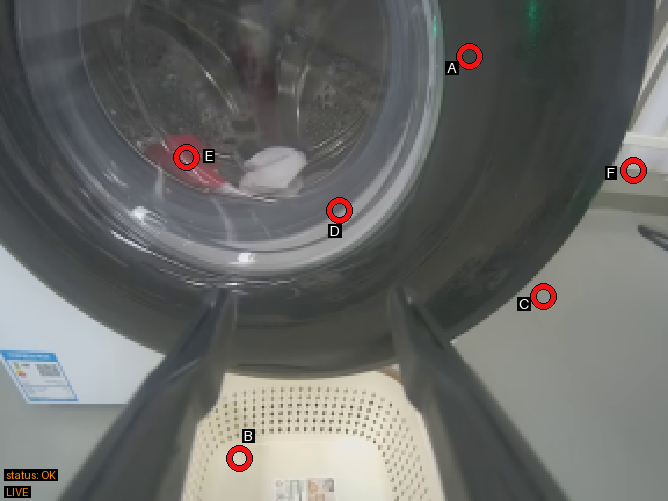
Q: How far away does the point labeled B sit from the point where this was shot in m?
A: 0.528 metres.
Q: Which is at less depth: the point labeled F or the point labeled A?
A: The point labeled A.
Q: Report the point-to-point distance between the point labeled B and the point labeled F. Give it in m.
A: 1.910 metres.
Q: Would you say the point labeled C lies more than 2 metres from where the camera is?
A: Nope.
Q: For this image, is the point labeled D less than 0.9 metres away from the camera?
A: Yep.
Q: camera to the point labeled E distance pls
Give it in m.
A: 0.449 metres.
